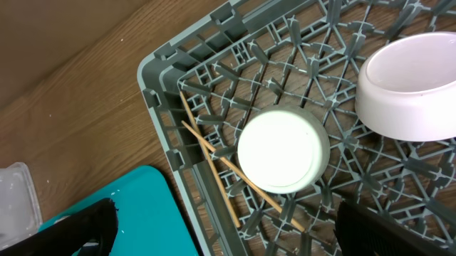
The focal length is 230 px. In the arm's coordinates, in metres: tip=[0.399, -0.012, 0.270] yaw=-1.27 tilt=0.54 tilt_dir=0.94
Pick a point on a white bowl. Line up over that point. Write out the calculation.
White bowl: at (406, 89)
Where the gripper would land: (279, 157)
Offset right in the picture ≈ 0.115 m
Offset up in the picture ≈ 0.069 m
Picture right, in the arm's axes = (cos(yaw), sin(yaw)) = (cos(-1.27), sin(-1.27)) = (0.296, -0.955)
Picture up, in the arm's axes = (-sin(yaw), cos(yaw)) = (0.955, 0.296)
Move = offset right × picture right + offset up × picture up = 0.115 × (0.296, -0.955) + 0.069 × (0.955, 0.296) = (0.100, -0.089) m
New position = tip + move = (0.399, -0.012) + (0.100, -0.089) = (0.499, -0.101) m
Distance to move = √(0.100² + (-0.089)²) = 0.134 m
Lined up already (within 0.02 m)? 0.134 ≥ 0.02, so no
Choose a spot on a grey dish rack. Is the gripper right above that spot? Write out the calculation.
Grey dish rack: at (273, 52)
Where the gripper would land: (279, 157)
Offset right in the picture ≈ -0.022 m
Offset up in the picture ≈ 0.151 m
Picture right, in the arm's axes = (cos(yaw), sin(yaw)) = (cos(-1.27), sin(-1.27)) = (0.296, -0.955)
Picture up, in the arm's axes = (-sin(yaw), cos(yaw)) = (0.955, 0.296)
Move = offset right × picture right + offset up × picture up = -0.022 × (0.296, -0.955) + 0.151 × (0.955, 0.296) = (0.138, 0.066) m
New position = tip + move = (0.399, -0.012) + (0.138, 0.066) = (0.537, 0.054) m
Distance to move = √(0.138² + 0.066²) = 0.153 m
Lined up (within 0.02 m)? 0.153 ≥ 0.02, so no
